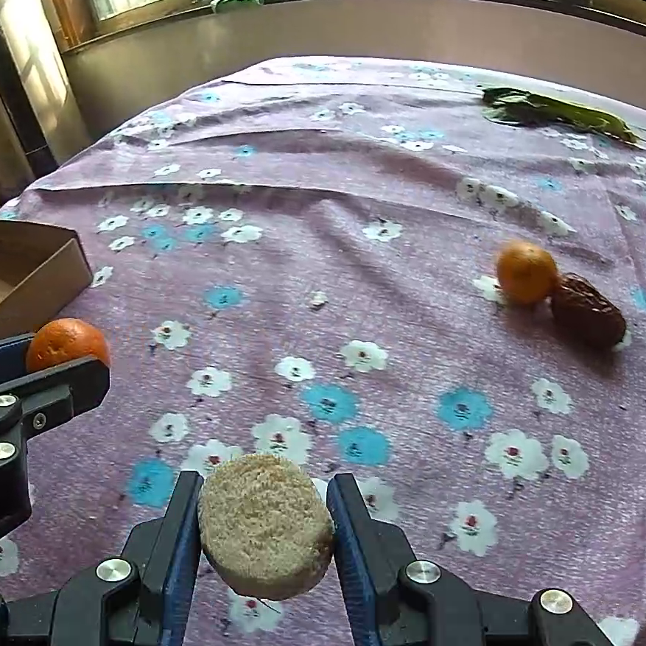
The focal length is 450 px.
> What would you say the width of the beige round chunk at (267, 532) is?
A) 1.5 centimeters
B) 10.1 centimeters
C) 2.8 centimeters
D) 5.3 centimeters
C)
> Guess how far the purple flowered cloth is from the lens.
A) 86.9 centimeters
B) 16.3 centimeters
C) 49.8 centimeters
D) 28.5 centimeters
D)
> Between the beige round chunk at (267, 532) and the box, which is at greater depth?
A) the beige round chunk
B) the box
B)
